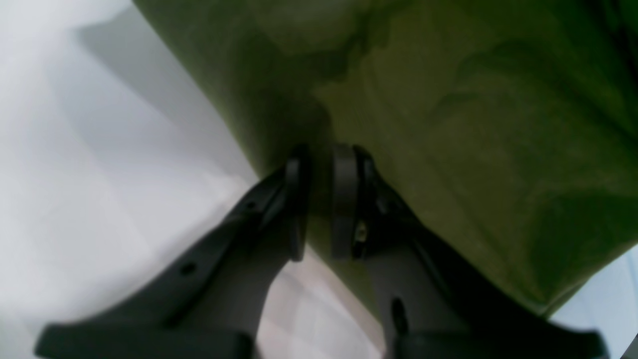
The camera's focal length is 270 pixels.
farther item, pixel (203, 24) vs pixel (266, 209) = Pixel (203, 24)
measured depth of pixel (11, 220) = 10.7cm
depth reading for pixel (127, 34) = 11.4cm
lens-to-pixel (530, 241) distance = 12.4cm
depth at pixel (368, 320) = 12.0cm
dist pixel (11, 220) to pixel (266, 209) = 11.2cm
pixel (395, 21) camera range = 11.9cm
